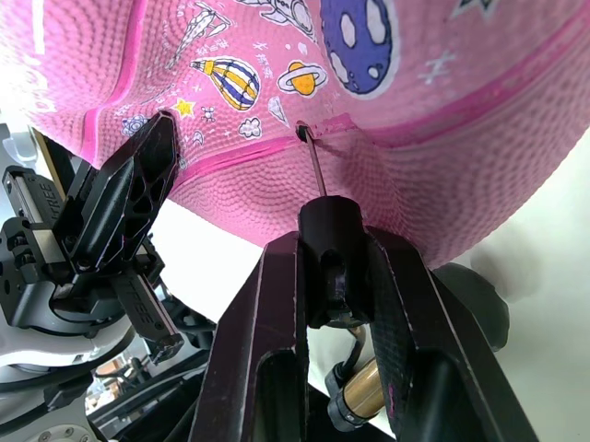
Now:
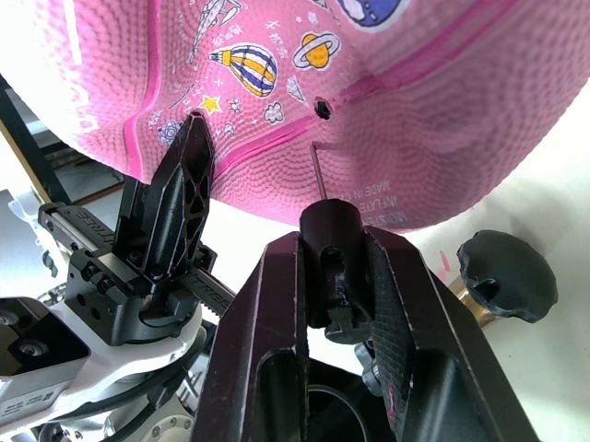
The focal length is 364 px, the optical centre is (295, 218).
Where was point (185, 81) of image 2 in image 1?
[161, 84]
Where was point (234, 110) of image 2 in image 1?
[207, 118]
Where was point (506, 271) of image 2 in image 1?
hidden
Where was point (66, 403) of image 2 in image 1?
out of view
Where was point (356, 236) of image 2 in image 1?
on the gripper
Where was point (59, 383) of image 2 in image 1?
out of view
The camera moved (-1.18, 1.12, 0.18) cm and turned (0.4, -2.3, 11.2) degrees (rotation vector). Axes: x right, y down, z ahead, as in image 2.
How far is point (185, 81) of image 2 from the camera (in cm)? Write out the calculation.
Same point in image 1: (161, 84)
Lens distortion: small
Without the rotation = (161, 84) rotated by (-0.4, 2.3, -11.2) degrees = (155, 115)
Shift in y = 115 − 81 = 34 px
Pixels from centre = 115 − 218 = -103 px
Depth = (focal length × move down − pixels from centre × move ahead) ÷ shift = (364 × 1.12 − (-103) × 0.18) ÷ 34 = (407.68 − (-18.54)) ÷ 34 = 426.22 ÷ 34 = 12.5 cm
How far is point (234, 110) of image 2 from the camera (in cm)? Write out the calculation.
Same point in image 1: (207, 118)
Lens distortion: small
Without the rotation = (207, 118) rotated by (-0.4, 2.3, -11.2) degrees = (205, 139)
Shift in x = 205 − 234 = -29 px
Pixels from centre = 205 − 295 = -90 px
Depth = (focal length × move right − pixels from centre × move ahead) ÷ shift = (364 × (-1.18) − (-90) × 0.18) ÷ (-29) = (-429.52 − (-16.2)) ÷ (-29) = -413.32 ÷ (-29) = 14.3 cm
